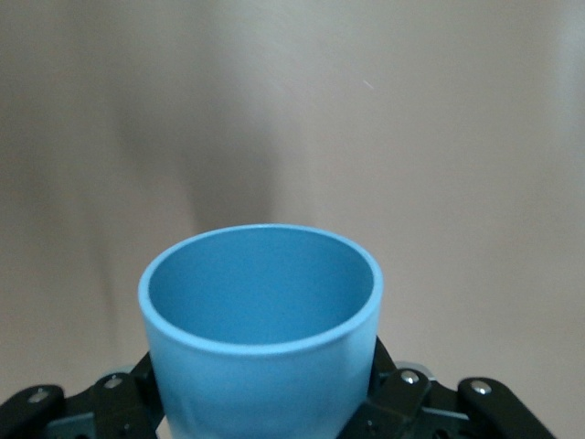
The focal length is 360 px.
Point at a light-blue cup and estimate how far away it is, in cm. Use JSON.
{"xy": [260, 313], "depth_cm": 16.6}
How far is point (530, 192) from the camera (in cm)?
32.9
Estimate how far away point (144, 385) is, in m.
0.118
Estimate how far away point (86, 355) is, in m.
0.298
